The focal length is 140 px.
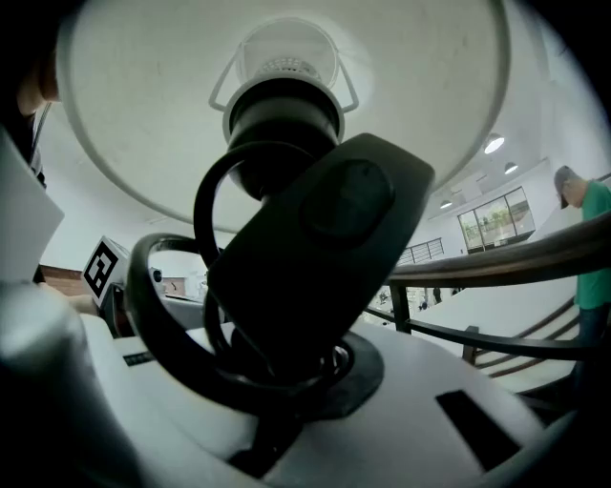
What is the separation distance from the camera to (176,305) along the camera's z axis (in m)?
0.109

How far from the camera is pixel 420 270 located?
373mm

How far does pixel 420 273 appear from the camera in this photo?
37.1 centimetres
